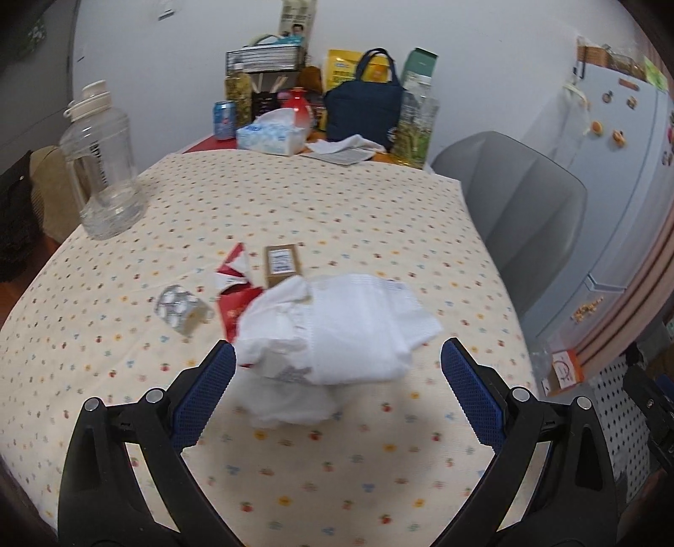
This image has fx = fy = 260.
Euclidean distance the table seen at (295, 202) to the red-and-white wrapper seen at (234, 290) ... 20.4 centimeters
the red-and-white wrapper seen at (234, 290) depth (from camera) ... 20.7 centimeters
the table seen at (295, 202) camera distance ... 37.2 centimeters
